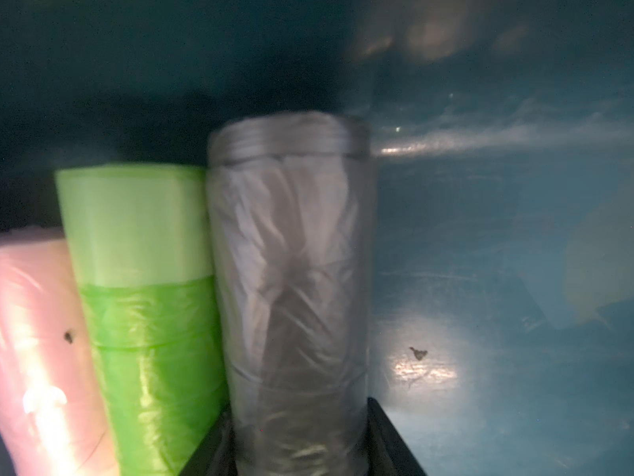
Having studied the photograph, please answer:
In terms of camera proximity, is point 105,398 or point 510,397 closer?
point 105,398

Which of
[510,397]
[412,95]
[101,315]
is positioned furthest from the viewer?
[510,397]

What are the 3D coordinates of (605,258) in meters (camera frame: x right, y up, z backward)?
(0.095, -0.007, -0.096)

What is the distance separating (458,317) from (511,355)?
2.5 centimetres

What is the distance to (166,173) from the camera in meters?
0.063

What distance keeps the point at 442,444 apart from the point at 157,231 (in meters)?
0.134

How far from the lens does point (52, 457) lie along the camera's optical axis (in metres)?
0.076

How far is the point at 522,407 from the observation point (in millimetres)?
108

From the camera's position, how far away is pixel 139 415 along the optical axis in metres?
0.069

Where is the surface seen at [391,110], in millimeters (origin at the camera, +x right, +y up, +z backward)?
(23, 37, -88)

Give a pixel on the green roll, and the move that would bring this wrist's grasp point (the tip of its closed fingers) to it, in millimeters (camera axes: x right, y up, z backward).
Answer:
(143, 288), offset (-37, 44, 27)

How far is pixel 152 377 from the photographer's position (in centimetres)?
6.7

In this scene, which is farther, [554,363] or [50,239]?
[554,363]

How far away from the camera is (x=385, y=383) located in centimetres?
10.7

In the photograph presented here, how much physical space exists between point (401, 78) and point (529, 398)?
120 millimetres

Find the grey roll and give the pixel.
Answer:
(291, 267)

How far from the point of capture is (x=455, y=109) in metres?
0.087

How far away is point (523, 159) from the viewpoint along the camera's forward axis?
0.290 ft

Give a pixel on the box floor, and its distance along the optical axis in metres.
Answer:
(497, 246), 0.096 metres

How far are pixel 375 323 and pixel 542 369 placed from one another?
65 millimetres
